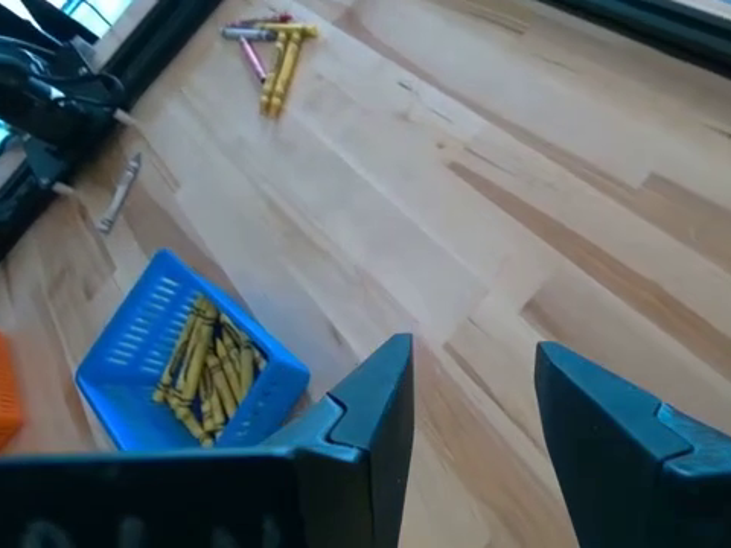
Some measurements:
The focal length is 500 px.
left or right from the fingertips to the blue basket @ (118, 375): left
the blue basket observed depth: 36.6 cm
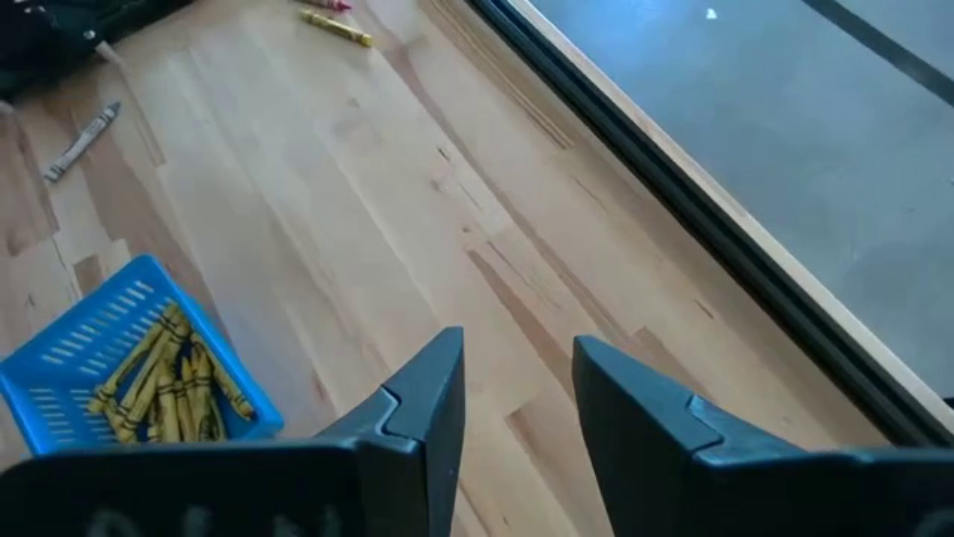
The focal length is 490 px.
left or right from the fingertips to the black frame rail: right
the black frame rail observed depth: 28.5 cm
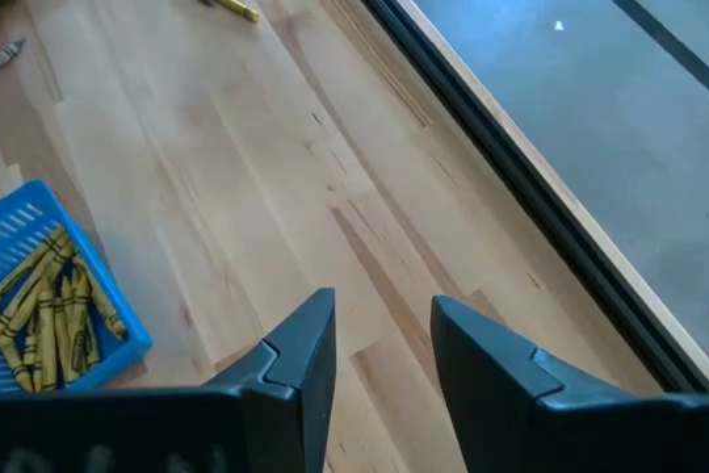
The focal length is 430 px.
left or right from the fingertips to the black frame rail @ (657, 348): right
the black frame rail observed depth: 30.2 cm
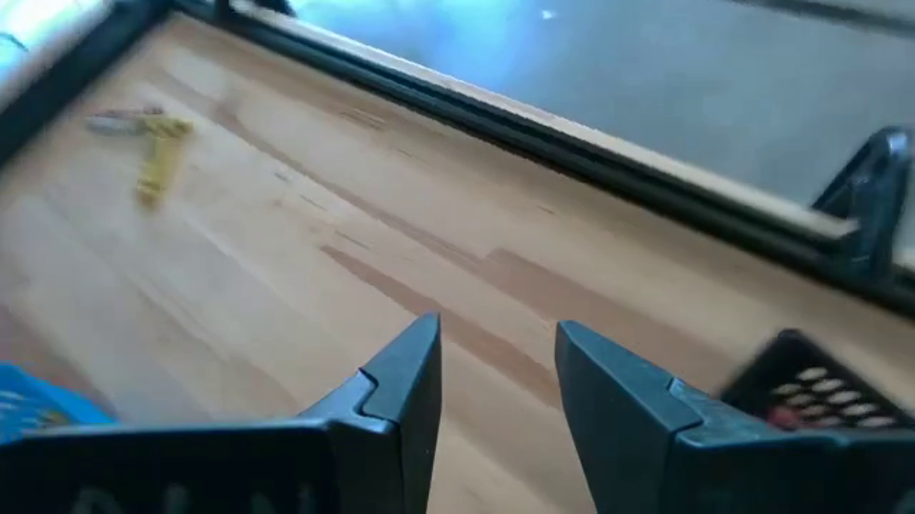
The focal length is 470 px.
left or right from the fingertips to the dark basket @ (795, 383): right
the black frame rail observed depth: 24.3 cm
